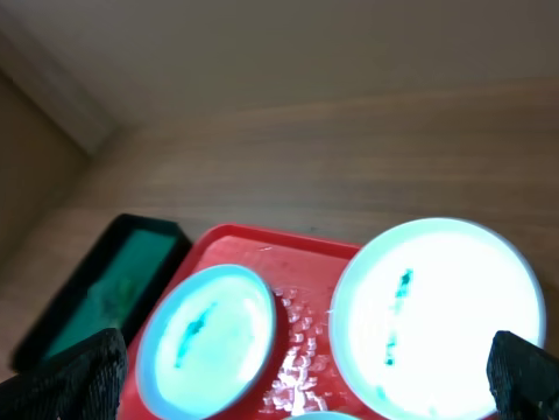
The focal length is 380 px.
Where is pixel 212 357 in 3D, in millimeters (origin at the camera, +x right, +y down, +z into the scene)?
(-76, 168, 438)

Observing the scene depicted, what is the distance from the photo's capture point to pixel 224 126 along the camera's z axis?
30.51 inches

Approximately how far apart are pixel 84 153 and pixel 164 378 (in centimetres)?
74.0

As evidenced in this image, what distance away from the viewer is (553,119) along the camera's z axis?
42.2cm

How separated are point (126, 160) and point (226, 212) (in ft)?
1.347

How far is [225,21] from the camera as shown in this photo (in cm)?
61.8

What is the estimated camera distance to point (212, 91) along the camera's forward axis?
0.776m

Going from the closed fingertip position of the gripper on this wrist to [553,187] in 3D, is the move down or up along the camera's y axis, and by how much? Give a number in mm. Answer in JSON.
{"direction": "up", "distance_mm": 58}

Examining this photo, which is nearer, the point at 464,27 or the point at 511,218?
the point at 511,218

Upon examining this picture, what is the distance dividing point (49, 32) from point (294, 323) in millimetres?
830

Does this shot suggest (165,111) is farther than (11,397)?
Yes

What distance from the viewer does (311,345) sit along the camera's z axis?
39.2 centimetres

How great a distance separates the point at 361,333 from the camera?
364 mm

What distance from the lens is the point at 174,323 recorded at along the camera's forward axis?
0.497 meters

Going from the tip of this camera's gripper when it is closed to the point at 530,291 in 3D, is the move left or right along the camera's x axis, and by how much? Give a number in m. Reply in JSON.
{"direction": "right", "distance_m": 0.185}

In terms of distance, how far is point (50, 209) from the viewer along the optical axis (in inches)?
35.78

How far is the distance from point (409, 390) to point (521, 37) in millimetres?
432

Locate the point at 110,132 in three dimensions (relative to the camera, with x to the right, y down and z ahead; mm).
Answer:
(-451, -207, 1043)

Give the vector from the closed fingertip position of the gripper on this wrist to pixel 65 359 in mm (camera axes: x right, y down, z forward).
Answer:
(-49, -5, -18)

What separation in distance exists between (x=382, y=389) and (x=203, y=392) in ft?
0.653

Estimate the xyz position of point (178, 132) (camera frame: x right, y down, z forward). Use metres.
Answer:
(-0.221, -0.172, 0.855)

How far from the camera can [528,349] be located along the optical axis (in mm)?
77

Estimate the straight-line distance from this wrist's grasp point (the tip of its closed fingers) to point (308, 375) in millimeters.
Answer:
309

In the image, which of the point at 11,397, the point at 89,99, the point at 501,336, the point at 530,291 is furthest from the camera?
the point at 89,99

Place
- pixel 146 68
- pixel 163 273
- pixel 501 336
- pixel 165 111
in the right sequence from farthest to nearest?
pixel 165 111, pixel 146 68, pixel 163 273, pixel 501 336

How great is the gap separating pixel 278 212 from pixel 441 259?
0.249 metres
